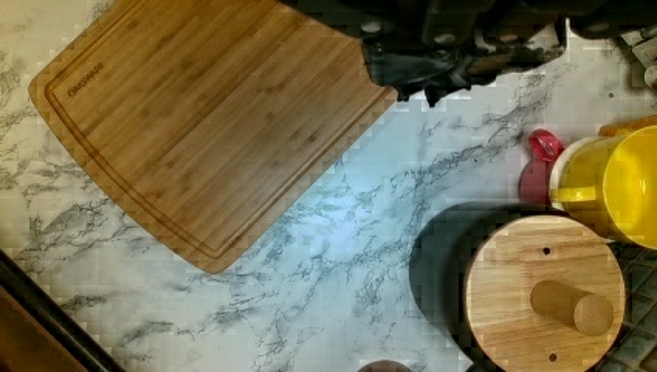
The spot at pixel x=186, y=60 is 18 mm above the counter.
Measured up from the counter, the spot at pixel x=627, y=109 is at 0 mm.
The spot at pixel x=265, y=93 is 18 mm above the counter.
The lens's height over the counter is 553 mm.
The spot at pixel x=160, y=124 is 17 mm above the counter.
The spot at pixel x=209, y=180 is 16 mm above the counter.
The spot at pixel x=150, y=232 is 16 mm above the counter.
